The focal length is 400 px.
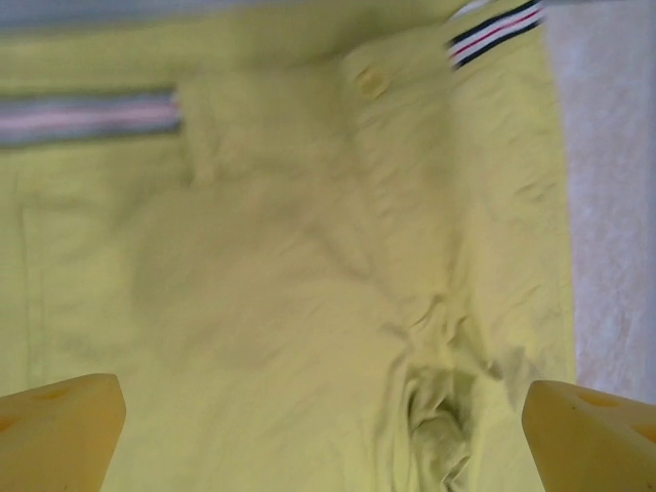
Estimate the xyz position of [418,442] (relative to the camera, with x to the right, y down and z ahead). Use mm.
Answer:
(74, 147, 305)

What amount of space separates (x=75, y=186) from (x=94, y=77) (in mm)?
49

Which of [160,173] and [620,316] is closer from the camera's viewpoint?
[160,173]

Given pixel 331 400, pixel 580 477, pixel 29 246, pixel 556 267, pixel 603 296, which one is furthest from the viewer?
pixel 603 296

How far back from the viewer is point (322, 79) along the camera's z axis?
0.234m

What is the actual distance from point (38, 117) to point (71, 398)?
144 millimetres

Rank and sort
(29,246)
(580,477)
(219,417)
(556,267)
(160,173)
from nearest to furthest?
(580,477)
(29,246)
(160,173)
(219,417)
(556,267)

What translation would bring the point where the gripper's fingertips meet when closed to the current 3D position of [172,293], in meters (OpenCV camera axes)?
(-0.077, -0.011, 0.114)

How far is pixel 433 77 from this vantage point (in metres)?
0.255

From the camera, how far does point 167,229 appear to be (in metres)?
0.202

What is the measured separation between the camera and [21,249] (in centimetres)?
17.2

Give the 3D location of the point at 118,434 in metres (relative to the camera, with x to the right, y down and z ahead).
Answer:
(-0.048, 0.044, 0.095)

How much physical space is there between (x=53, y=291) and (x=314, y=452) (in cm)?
18.7

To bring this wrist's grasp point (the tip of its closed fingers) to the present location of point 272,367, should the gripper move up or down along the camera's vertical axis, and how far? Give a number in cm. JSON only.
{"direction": "down", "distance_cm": 3.7}

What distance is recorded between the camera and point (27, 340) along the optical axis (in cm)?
17.8

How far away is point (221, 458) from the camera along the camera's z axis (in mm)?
235

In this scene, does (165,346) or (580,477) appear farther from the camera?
(165,346)

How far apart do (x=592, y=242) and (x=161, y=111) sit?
0.432 m

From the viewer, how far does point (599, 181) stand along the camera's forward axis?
0.409 meters

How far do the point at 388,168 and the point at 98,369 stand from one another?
201mm

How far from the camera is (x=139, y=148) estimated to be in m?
0.191

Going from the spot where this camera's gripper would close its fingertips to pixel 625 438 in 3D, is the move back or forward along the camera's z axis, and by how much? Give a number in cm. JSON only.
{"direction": "back", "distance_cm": 2.8}

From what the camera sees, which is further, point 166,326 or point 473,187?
point 473,187

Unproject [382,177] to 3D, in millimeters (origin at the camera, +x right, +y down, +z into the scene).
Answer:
(40, -47, 264)

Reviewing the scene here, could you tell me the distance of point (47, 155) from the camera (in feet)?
0.566

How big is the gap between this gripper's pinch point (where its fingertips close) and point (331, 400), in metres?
0.189

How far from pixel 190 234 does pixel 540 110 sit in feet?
1.015
